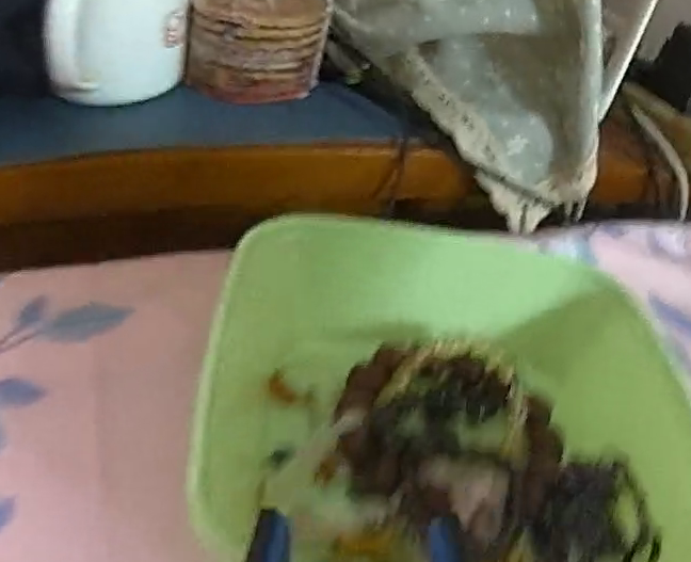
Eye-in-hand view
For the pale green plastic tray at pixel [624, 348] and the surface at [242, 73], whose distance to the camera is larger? the surface at [242, 73]
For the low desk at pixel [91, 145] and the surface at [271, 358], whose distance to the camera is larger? the low desk at pixel [91, 145]
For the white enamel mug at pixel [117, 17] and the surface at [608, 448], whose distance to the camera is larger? the white enamel mug at pixel [117, 17]
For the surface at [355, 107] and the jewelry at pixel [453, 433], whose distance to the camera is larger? the surface at [355, 107]
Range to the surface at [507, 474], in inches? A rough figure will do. 8 in
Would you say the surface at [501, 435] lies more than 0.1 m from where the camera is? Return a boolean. true
